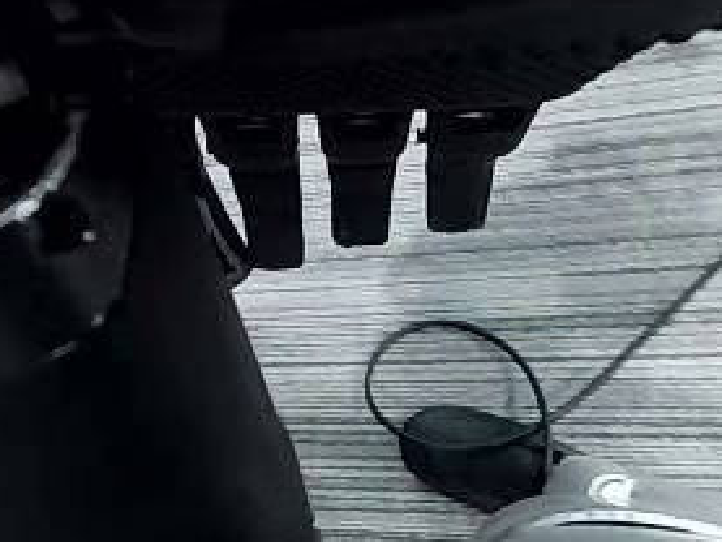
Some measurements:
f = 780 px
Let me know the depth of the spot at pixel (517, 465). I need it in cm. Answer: 58.1 centimetres, roughly.
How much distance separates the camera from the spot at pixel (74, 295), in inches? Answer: Somewhere near 2.5 inches.
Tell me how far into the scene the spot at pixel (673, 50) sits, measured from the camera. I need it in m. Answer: Its depth is about 0.620 metres.
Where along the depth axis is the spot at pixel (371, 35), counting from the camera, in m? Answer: I'd estimate 0.061 metres.
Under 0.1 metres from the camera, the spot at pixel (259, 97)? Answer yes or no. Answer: Yes
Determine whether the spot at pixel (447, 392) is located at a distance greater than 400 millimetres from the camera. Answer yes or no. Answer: Yes
